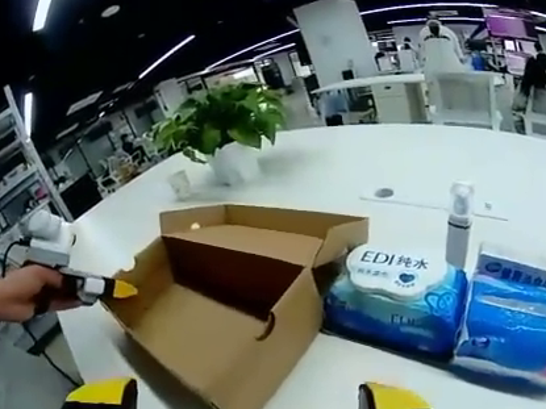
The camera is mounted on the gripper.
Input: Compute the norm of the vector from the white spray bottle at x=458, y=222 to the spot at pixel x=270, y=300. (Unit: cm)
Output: Looks like 24.3 cm.
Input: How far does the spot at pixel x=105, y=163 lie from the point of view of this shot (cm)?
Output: About 510.9 cm from the camera.
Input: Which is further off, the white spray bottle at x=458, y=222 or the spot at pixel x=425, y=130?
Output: The spot at pixel x=425, y=130 sits farther back.
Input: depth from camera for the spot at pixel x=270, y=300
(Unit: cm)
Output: It's about 32.7 cm away.
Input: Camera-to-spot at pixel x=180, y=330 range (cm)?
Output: About 34.2 cm.
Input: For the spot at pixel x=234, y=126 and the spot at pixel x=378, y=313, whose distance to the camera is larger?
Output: The spot at pixel x=234, y=126 is deeper.
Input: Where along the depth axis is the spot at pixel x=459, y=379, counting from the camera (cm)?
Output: I'd say 17.9 cm.
